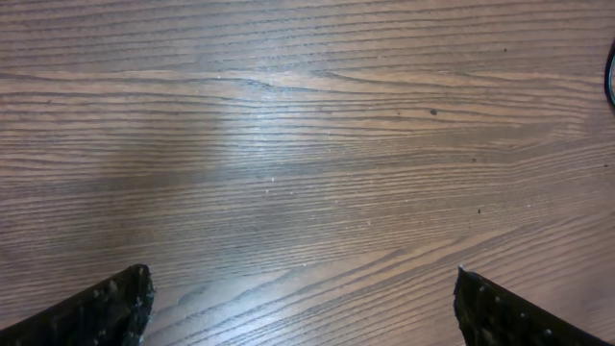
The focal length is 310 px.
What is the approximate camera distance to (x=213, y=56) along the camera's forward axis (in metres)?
0.230

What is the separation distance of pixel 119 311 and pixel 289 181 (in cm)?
18.5

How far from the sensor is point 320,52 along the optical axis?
0.253 meters

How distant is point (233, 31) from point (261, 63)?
30 millimetres

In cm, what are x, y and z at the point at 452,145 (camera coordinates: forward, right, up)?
(30.2, 13.9, 2.7)

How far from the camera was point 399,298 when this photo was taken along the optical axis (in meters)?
0.305

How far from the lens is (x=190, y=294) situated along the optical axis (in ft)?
0.806

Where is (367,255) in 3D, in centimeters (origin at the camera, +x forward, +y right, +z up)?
(28.9, 5.5, -7.5)

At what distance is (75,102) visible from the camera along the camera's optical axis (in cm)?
20.8

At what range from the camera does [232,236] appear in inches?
9.84

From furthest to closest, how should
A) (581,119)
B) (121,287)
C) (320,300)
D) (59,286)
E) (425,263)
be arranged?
(581,119) > (425,263) > (320,300) > (59,286) > (121,287)

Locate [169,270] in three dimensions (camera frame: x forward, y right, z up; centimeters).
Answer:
(23.9, -10.7, -7.5)

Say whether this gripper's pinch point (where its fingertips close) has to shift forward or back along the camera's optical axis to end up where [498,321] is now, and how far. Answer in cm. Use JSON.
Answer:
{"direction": "back", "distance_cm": 2.1}

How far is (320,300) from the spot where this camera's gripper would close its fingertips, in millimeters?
202

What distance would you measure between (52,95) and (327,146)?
197 millimetres

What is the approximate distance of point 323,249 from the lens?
0.275 meters

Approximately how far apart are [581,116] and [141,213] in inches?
17.99

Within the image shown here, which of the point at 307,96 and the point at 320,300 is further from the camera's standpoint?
the point at 320,300

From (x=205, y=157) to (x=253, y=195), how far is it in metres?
0.048

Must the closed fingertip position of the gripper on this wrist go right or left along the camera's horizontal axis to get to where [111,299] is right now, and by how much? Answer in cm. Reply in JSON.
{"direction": "left", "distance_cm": 4.7}

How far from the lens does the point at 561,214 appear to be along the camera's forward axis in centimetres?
35.8

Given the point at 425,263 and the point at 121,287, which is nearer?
the point at 121,287

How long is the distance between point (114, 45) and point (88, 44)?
15mm

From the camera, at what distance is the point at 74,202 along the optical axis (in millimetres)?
215

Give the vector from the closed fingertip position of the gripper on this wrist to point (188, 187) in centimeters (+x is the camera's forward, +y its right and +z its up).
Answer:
(14.1, -8.9, 2.3)

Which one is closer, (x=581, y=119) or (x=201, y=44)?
(x=201, y=44)

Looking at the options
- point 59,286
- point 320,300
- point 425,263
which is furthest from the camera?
point 425,263
